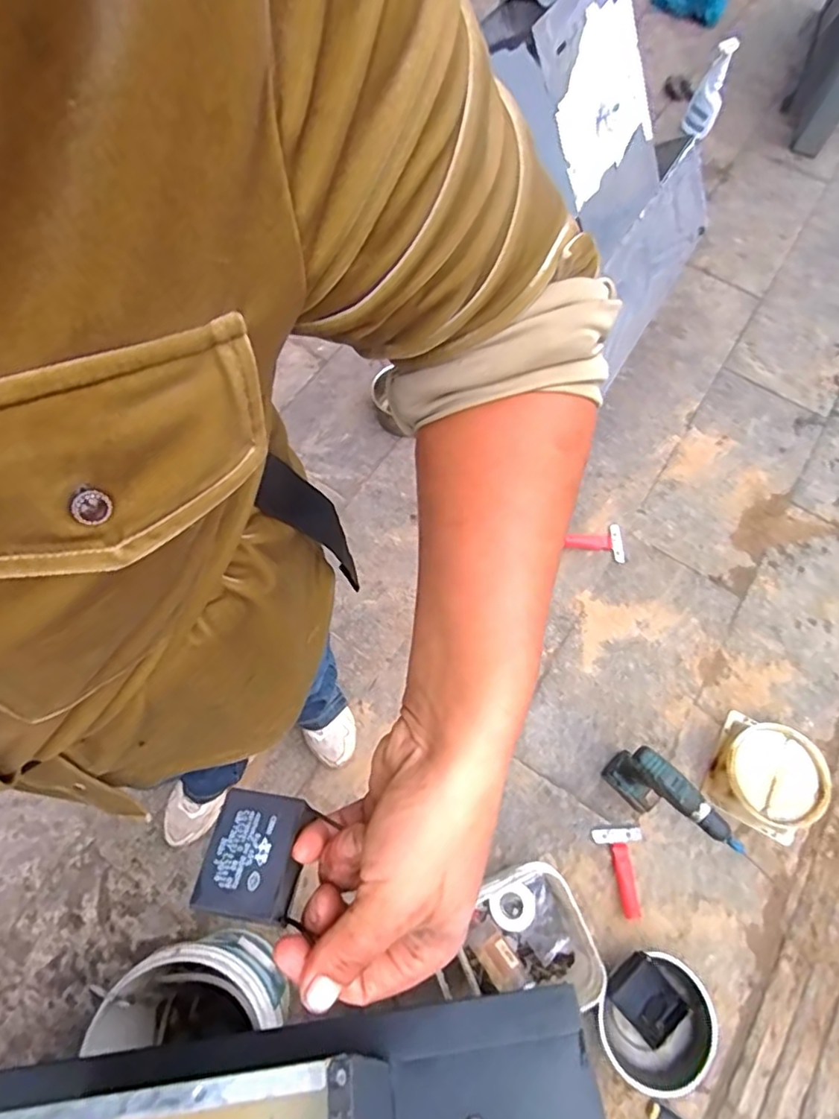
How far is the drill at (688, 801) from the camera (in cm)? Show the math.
Edge pixels: (623, 750), (740, 854)
Real size ≈ 30.0 cm
Size in the image = √((740 - 623)² + (854 - 750)²) = 157 px
Focal length ≈ 580 px
Depth = focal length × real size / size in the image = 580 × 30.0 / 157 = 110.8 cm
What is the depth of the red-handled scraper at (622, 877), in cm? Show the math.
Edge pixels: (630, 825), (630, 920)
Real size ≈ 19.0 cm
Size in the image = 920 - 825 = 95 px
Depth = focal length × real size / size in the image = 580 × 19.0 / 95 = 116.0 cm
